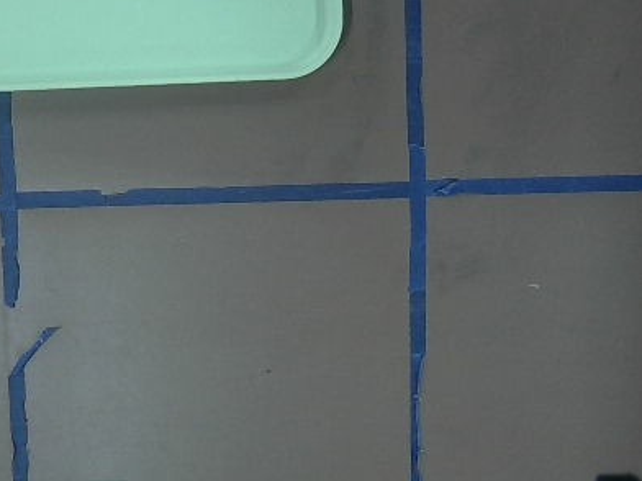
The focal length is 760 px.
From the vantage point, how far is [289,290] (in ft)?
1.523

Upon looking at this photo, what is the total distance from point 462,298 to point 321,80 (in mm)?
159

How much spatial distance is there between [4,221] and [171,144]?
0.109 meters

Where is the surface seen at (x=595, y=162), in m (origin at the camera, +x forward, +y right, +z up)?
(0.471, 0.168, 0.048)

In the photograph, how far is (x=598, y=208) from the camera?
1.555ft

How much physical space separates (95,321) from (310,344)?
131mm

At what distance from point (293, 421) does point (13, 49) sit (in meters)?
0.278

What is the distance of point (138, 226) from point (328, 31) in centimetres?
16.2

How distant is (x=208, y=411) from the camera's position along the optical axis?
46.8 centimetres

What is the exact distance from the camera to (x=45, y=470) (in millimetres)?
464

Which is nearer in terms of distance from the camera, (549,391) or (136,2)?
(136,2)

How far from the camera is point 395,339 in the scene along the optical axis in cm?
47.3

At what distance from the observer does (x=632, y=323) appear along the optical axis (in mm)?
483

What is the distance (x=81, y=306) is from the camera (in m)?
0.455

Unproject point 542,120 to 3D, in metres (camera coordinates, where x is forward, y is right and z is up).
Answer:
(0.465, 0.135, 0.073)

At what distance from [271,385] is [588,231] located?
0.218 m

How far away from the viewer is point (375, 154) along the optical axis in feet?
1.508

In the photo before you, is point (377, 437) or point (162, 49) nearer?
point (162, 49)

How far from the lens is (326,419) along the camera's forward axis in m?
0.474

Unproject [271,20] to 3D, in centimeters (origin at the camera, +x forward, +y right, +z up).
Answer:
(44.3, -2.9, 12.9)
